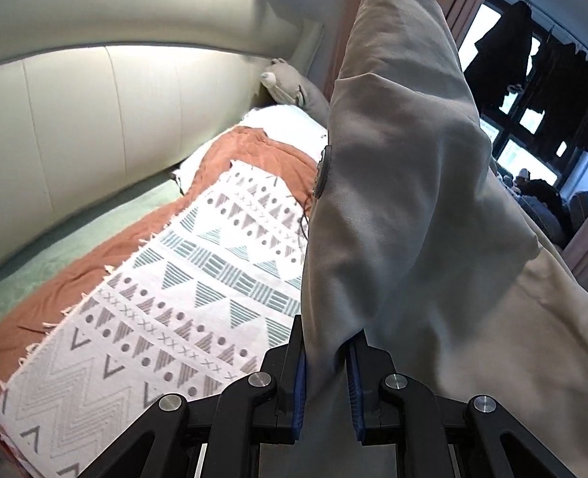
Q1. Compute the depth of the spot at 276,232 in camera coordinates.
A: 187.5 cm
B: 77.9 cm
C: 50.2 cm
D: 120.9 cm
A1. B

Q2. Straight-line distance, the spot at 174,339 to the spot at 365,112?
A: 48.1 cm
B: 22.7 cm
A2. A

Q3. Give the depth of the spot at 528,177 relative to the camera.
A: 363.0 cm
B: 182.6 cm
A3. B

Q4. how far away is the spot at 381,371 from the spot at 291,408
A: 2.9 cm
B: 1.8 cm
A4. A

